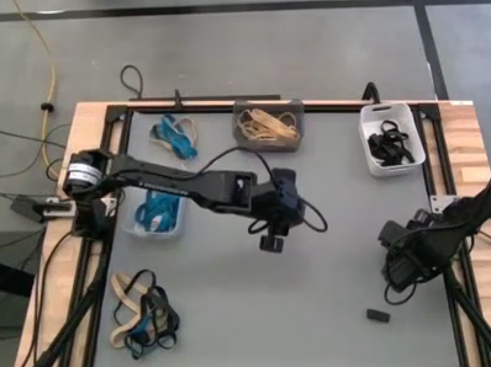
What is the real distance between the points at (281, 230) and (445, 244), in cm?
32.6
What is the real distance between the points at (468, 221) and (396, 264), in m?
0.177
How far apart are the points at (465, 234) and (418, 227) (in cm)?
21.3
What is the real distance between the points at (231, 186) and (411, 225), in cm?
47.7
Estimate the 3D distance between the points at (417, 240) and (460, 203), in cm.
21.5
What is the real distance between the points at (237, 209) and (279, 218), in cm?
11.7
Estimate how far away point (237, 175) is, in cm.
76.2
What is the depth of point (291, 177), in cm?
86.3
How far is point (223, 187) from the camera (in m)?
0.728
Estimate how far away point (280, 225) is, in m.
0.852
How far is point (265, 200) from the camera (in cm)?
73.5
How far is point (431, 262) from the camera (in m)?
0.745
